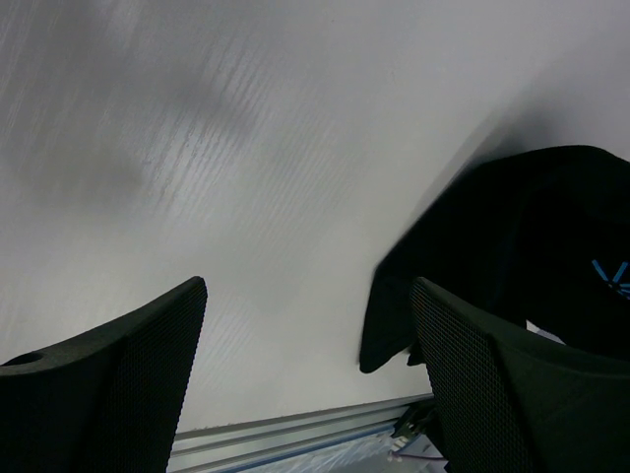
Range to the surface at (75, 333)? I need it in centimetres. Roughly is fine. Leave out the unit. 18
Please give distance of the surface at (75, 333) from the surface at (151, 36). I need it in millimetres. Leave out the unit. 137
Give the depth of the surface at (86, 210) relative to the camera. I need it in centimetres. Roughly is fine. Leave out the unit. 15
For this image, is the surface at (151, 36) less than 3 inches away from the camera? No.
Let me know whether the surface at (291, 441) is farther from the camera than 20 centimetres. Yes.
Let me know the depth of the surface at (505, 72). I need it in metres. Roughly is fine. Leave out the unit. 0.24
